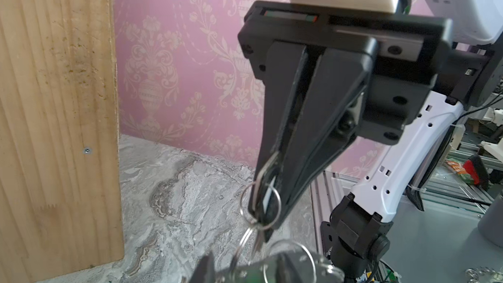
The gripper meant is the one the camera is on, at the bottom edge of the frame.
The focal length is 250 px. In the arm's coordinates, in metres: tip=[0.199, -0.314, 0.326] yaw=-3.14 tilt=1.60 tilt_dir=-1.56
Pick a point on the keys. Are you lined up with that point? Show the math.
Keys: at (263, 189)
Spot straight below the gripper: below the picture
Error right in the picture ~ 0.006 m
Error up in the picture ~ 0.023 m
Picture right, in the arm's axes = (cos(yaw), sin(yaw)) = (cos(-3.14), sin(-3.14)) = (-1.000, -0.002)
Picture up, in the arm's axes = (-sin(yaw), cos(yaw)) = (0.002, -1.000)
Move = error right * picture right + error up * picture up = 0.006 * (-1.000, -0.002) + 0.023 * (0.002, -1.000) = (-0.006, -0.023) m
Target = tip + move = (0.199, -0.314) + (-0.006, -0.023) = (0.193, -0.337) m
Length of the move = sqrt((-0.006)**2 + (-0.023)**2) = 0.024 m
Lined up (within 0.02 m)? 0.024 >= 0.02, so no
